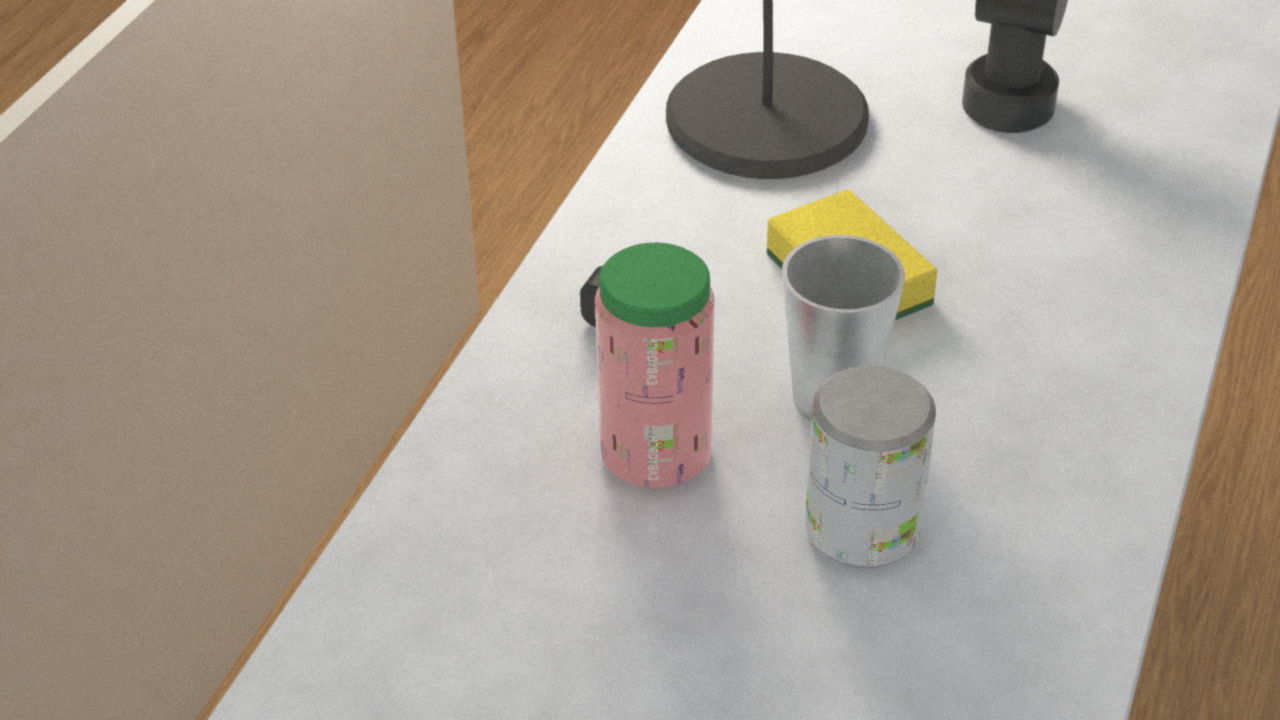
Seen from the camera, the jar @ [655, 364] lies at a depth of 1.19 metres.
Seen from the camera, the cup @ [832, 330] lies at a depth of 1.24 metres.
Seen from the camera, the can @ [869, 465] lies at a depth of 1.15 metres.
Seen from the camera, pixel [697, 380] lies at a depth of 1.21 metres.
